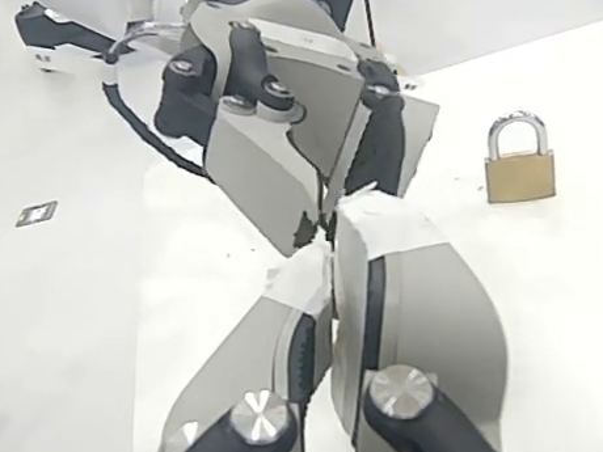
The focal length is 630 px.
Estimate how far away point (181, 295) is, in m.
0.43
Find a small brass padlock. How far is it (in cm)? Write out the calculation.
Position in the image: (522, 173)
Edge pixels: (488, 157), (552, 157)
Span in pixels = 552 − 488 = 64 px
True span ≈ 4.1 cm
Depth = focal length × true span / span in pixels = 630 × 4.1 / 64 = 40.4 cm
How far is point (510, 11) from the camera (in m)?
2.82
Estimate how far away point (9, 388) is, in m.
1.35
